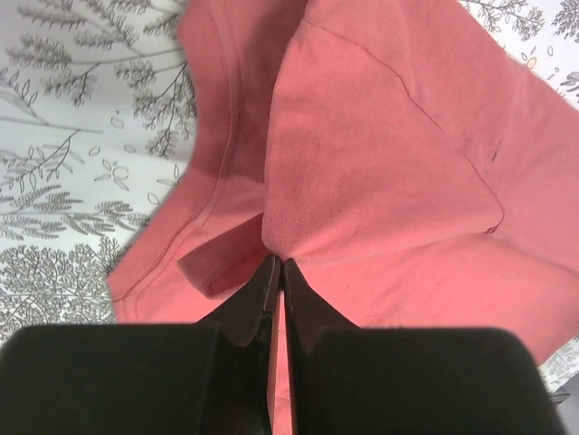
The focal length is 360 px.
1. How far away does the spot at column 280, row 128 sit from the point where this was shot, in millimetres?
Approximately 181 mm
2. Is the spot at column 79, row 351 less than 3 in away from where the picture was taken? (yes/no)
Yes
